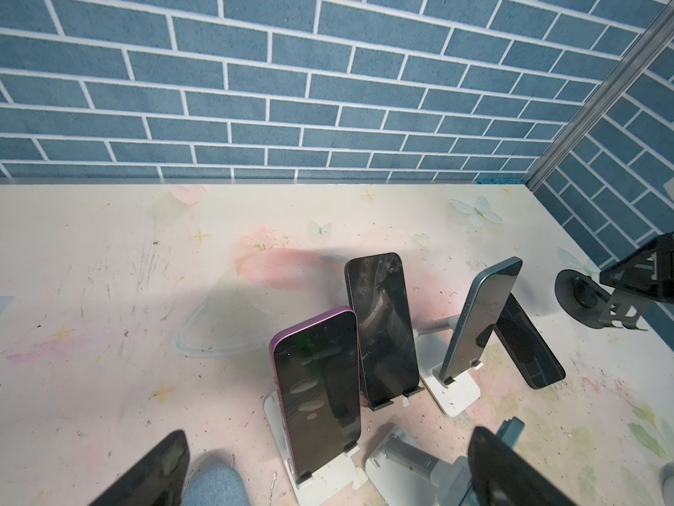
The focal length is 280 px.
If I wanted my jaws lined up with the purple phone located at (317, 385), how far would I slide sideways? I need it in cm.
left: 0.5 cm
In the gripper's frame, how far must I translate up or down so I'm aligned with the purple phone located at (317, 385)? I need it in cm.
down: 8.4 cm
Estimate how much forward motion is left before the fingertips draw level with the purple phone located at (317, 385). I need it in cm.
10.3 cm
